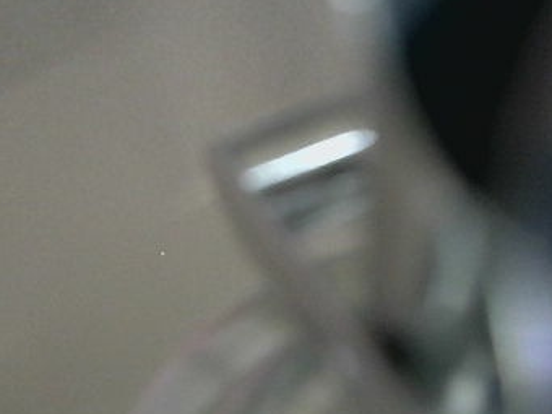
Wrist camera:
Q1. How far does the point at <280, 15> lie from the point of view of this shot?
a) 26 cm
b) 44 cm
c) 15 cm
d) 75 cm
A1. a

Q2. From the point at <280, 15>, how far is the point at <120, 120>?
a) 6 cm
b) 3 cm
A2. a

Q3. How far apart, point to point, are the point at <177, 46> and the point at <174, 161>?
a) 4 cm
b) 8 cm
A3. a

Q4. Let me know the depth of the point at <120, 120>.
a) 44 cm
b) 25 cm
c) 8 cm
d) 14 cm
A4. b

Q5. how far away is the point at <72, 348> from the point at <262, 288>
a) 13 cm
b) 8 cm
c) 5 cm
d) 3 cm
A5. b

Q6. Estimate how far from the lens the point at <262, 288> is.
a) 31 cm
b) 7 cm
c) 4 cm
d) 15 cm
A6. a

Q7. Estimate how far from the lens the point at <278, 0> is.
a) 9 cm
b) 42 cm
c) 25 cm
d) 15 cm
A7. c

